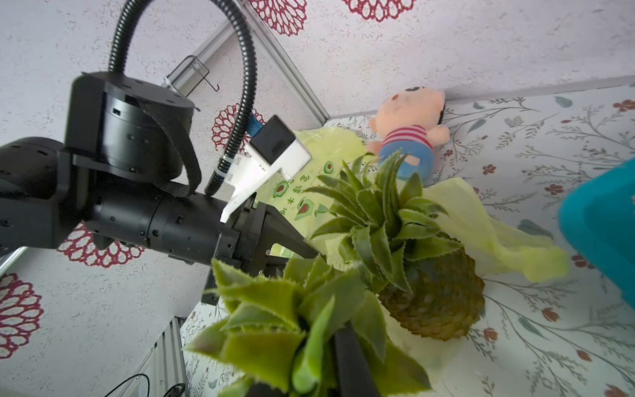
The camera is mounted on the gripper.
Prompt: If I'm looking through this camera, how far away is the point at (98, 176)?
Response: 176 millimetres.

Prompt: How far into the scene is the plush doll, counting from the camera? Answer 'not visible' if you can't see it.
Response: 377 millimetres.

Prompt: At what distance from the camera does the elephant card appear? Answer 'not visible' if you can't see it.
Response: not visible

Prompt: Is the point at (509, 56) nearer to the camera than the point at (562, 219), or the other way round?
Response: The point at (562, 219).

